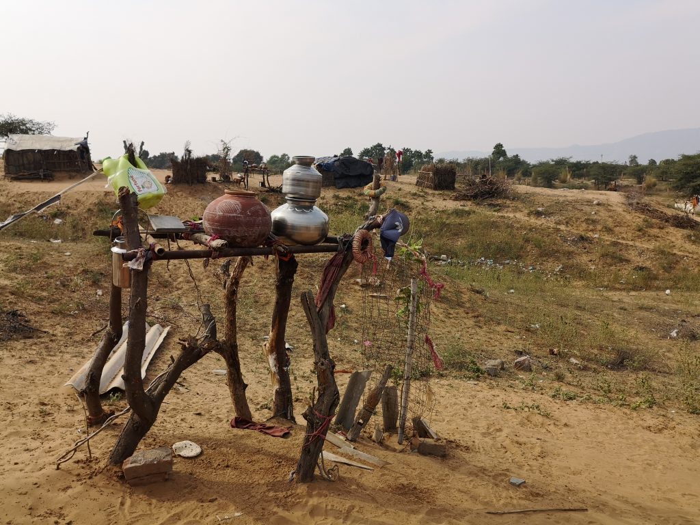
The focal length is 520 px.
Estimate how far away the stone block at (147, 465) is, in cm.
360.2
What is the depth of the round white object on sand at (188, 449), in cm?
416.4
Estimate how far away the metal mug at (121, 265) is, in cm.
330.9
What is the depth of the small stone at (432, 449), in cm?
469.5
